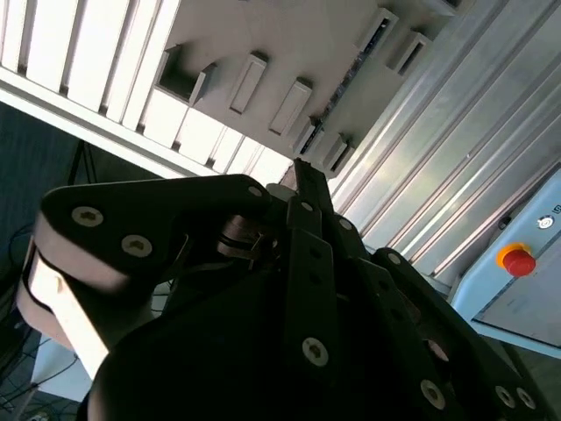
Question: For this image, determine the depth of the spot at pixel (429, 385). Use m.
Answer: Approx. 0.071 meters.

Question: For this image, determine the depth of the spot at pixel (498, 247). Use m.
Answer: Approx. 0.381 meters.

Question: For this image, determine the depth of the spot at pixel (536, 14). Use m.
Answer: Approx. 0.295 meters.

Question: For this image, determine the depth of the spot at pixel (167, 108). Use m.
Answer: Approx. 0.351 meters.

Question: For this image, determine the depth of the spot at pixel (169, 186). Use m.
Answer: Approx. 0.101 meters.

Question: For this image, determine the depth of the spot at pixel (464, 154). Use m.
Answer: Approx. 0.363 meters.

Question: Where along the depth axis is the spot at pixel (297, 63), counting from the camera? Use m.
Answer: Approx. 0.317 meters.

